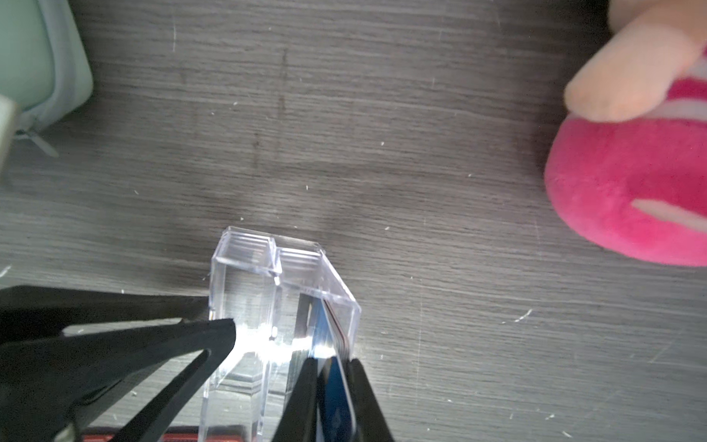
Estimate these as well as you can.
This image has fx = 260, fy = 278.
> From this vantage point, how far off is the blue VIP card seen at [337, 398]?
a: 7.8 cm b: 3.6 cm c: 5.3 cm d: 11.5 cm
a
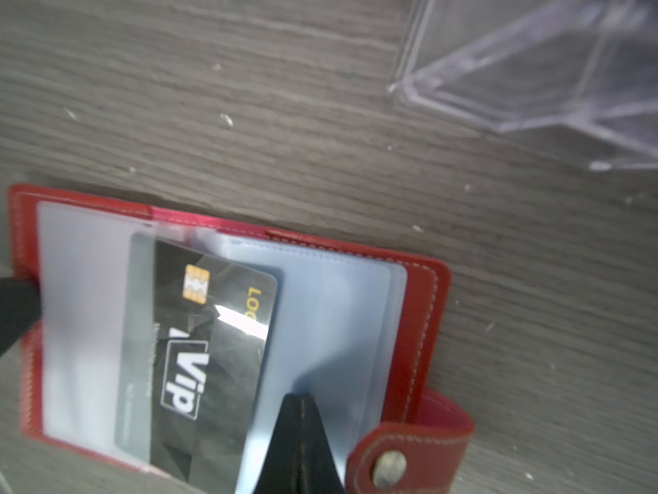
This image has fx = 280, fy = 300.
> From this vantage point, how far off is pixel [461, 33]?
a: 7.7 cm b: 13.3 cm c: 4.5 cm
a
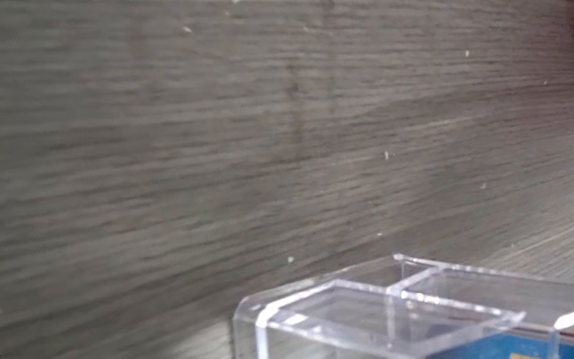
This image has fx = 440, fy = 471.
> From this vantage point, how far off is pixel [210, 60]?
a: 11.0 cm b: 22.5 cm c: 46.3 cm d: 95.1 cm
a
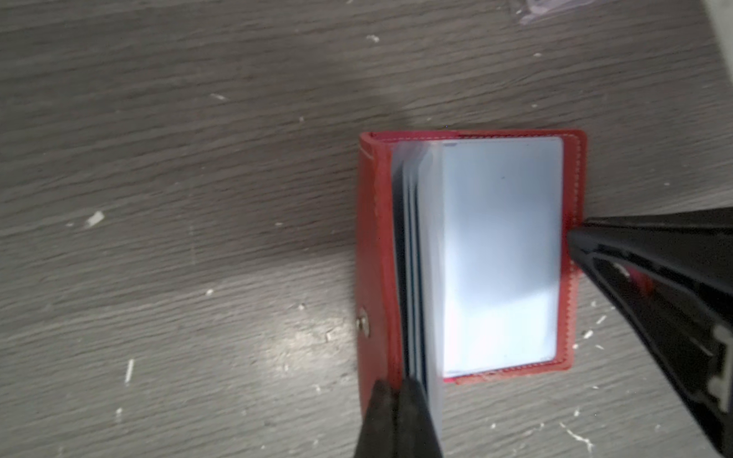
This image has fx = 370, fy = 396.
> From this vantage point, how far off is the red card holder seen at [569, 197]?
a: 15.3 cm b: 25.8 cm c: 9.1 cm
a
